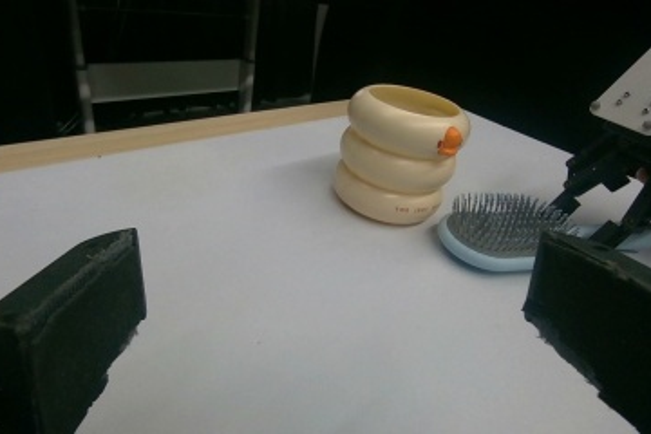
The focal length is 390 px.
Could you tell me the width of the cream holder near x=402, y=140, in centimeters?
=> 9.6 centimeters
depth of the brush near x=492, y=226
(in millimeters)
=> 328 millimeters
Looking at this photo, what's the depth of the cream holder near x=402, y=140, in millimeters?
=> 299 millimeters
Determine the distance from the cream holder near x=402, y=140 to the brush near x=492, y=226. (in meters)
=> 0.111 meters
